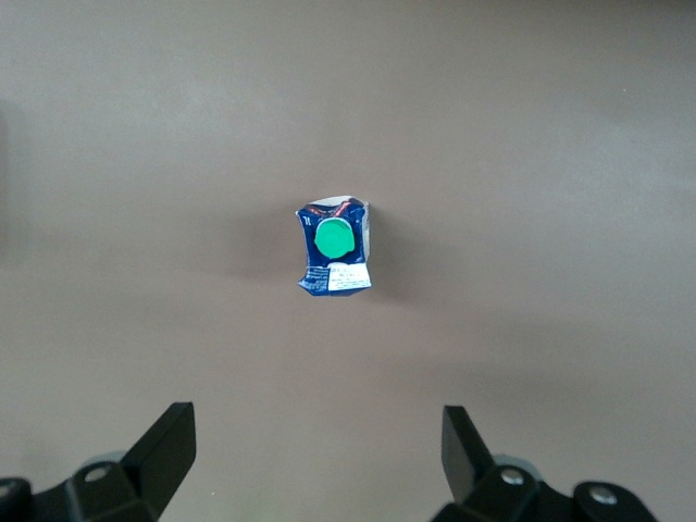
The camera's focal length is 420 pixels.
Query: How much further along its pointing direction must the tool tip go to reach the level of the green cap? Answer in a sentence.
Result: The remaining forward travel before the fingers are even with the green cap is 7.7 inches.
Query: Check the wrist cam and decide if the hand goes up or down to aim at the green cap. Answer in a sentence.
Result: To point right at the green cap, the image-frame shift for the gripper is up.
